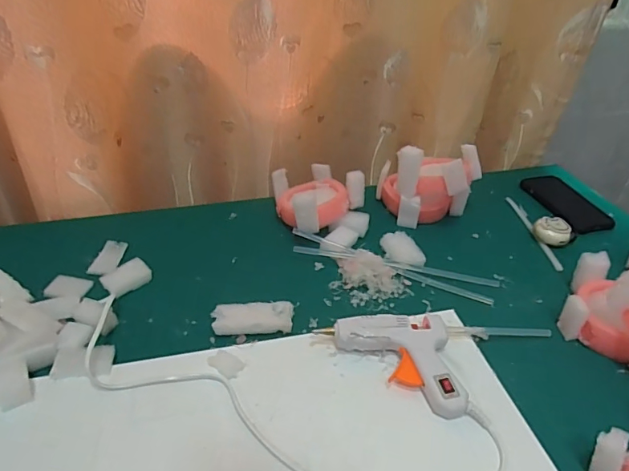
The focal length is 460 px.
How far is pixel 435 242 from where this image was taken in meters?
0.653

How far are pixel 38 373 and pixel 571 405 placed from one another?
1.697 feet

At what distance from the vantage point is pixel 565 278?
0.604 metres

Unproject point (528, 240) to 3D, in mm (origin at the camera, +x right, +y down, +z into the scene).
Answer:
(315, 8, 666)

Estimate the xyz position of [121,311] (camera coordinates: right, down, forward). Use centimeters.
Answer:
(-21.6, 8.5, 52.5)

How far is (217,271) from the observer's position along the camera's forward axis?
0.595 m

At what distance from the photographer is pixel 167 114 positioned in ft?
2.324

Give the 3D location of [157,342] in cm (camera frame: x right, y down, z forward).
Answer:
(-16.5, 11.3, 49.3)

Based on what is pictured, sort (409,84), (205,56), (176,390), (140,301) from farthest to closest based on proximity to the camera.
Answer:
1. (409,84)
2. (205,56)
3. (140,301)
4. (176,390)

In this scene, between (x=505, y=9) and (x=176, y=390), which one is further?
(x=505, y=9)

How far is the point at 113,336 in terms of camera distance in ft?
1.629

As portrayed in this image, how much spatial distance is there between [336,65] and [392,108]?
0.446 ft

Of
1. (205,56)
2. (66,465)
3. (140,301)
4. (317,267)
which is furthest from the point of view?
(205,56)

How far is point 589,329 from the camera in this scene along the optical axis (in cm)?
50.5

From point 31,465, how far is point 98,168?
392 mm

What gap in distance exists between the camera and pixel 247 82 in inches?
27.14

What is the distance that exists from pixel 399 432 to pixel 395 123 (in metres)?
0.563

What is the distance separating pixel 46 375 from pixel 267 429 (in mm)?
217

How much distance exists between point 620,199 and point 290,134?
0.904 metres

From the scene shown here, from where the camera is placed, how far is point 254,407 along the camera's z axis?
0.430 m

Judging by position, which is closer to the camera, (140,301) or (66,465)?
(66,465)

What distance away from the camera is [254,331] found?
1.655 feet

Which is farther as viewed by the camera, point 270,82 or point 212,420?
point 270,82
